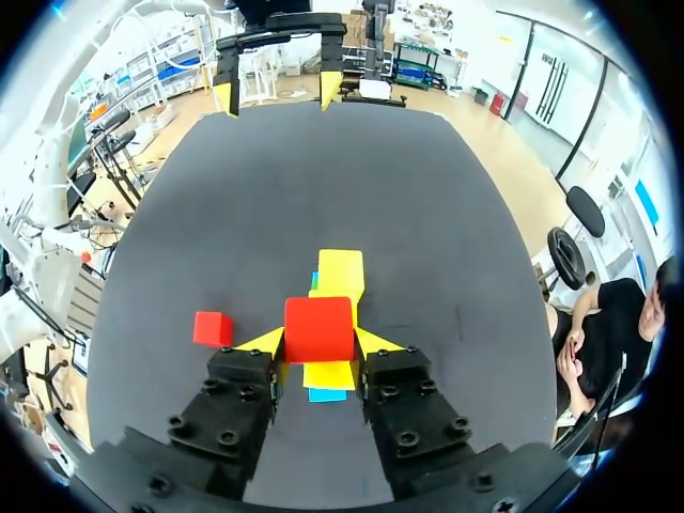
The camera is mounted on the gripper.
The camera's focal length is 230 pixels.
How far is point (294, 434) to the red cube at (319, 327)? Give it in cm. Around 14.8 centimeters, point to point.
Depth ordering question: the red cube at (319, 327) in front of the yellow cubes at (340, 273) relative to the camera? Yep.
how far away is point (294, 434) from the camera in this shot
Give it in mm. The camera is 153 millimeters from point (294, 434).
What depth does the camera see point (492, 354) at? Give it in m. About 0.187 meters.
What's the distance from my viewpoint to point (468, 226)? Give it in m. 0.283 meters or so.
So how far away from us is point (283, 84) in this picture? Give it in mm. Estimated at 2598 millimeters.
